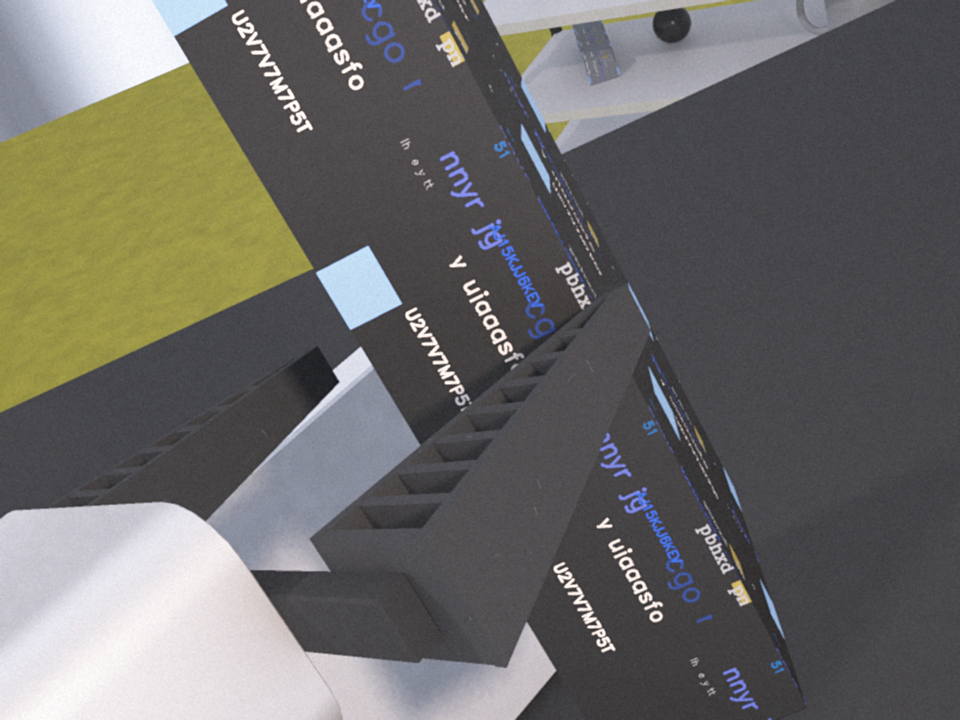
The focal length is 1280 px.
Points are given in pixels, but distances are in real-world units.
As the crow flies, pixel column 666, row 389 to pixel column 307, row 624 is 4.8 in.
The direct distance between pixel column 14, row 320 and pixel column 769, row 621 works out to 128.7 in.
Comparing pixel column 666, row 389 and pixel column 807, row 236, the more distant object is pixel column 807, row 236.
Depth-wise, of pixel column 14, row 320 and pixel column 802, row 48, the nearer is pixel column 802, row 48.
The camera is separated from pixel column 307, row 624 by 6.8 in.
